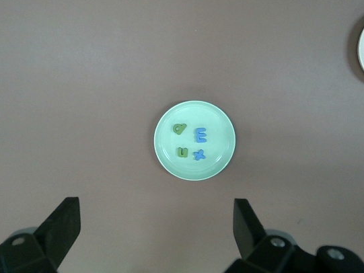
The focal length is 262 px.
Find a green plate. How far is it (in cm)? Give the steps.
Location: (214, 122)
Edges: (154, 138), (234, 143)
Size in pixels = sqrt((234 - 154)**2 + (143 - 138)**2) = 80 px
Real size ~ 19.9 cm
Distance from the camera = focal length * real size / size in pixels = 262 * 19.9 / 80 = 65.2 cm
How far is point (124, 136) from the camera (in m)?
0.666
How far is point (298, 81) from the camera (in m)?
0.655
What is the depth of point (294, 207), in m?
0.690
